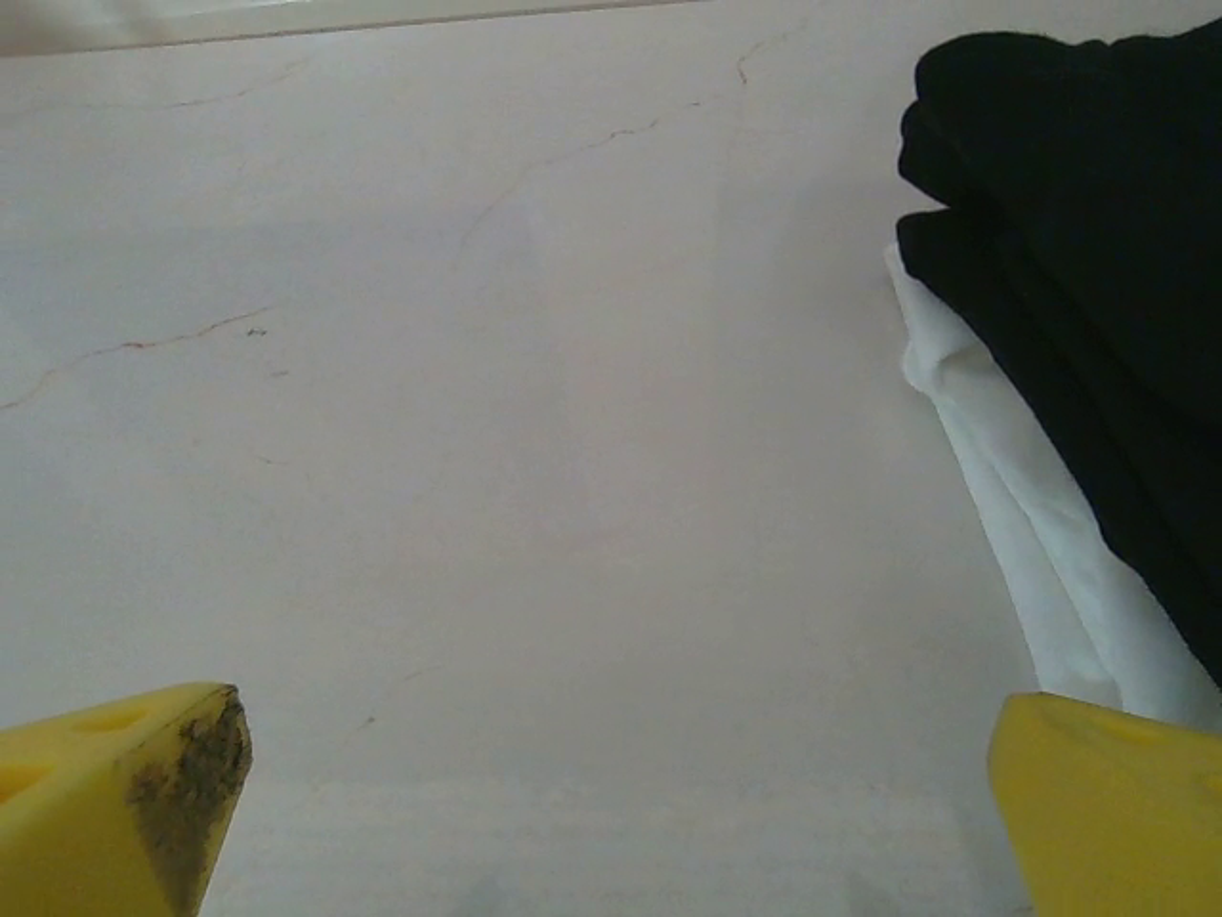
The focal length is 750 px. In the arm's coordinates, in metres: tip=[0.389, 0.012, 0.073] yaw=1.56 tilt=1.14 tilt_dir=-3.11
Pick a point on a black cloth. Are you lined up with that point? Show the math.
Black cloth: pixel (1072, 157)
Where the gripper would land if lowered straight down: (644, 835)
Gap right in the image: about 0.086 m
Gap up in the image: about 0.097 m
Image right, in the arm's axes = (cos(yaw), sin(yaw)) = (cos(1.56), sin(1.56)) = (0.011, 1.000)
Image up, in the arm's axes = (-sin(yaw), cos(yaw)) = (-1.000, 0.011)
Move = gap right * image right + gap up * image up = 0.086 * (0.011, 1.000) + 0.097 * (-1.000, 0.011) = (-0.096, 0.087) m
New position = tip + move = (0.389, 0.012) + (-0.096, 0.087) = (0.293, 0.099) m
Distance to move = sqrt((-0.096)^2 + 0.087^2) = 0.130 m
Lined up (within 0.02 m)? 0.130 >= 0.02, so no
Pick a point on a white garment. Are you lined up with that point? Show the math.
White garment: pixel (1104, 644)
Where the gripper would land if lowered straight down: (644, 835)
Gap right in the image: about 0.088 m
Gap up in the image: about 0.028 m
Image right, in the arm's axes = (cos(yaw), sin(yaw)) = (cos(1.56), sin(1.56)) = (0.011, 1.000)
Image up, in the arm's axes = (-sin(yaw), cos(yaw)) = (-1.000, 0.011)
Move = gap right * image right + gap up * image up = 0.088 * (0.011, 1.000) + 0.028 * (-1.000, 0.011) = (-0.027, 0.088) m
New position = tip + move = (0.389, 0.012) + (-0.027, 0.088) = (0.362, 0.100) m
Distance to move = sqrt((-0.027)^2 + 0.088^2) = 0.092 m
Lined up (within 0.02 m)? 0.092 >= 0.02, so no
